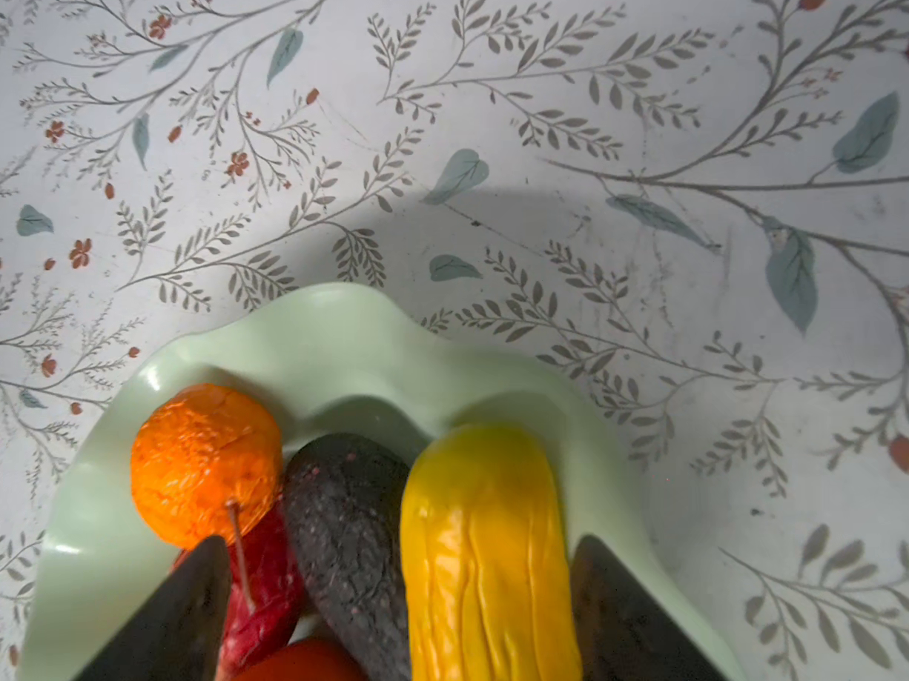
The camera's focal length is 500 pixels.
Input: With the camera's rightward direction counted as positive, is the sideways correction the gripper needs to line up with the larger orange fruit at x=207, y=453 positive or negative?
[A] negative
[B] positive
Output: [A] negative
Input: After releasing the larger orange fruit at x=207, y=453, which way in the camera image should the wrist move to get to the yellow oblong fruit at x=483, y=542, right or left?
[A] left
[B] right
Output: [B] right
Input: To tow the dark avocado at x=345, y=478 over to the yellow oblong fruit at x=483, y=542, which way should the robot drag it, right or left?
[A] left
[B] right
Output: [B] right
